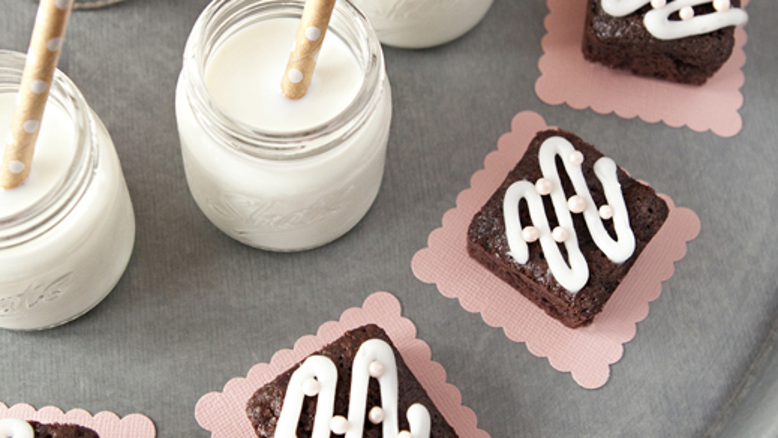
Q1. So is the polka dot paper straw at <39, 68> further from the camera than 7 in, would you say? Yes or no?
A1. Yes

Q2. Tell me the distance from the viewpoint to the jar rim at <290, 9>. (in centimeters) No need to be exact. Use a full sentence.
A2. From the lens, the jar rim at <290, 9> is about 48 cm away.

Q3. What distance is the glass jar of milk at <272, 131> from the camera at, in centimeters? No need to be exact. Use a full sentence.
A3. The range from the camera to the glass jar of milk at <272, 131> is 44 cm.

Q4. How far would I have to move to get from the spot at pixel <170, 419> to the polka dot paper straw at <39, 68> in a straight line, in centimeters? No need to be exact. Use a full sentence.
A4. Taking depth into account, the spot at pixel <170, 419> and the polka dot paper straw at <39, 68> are 12 cm apart.

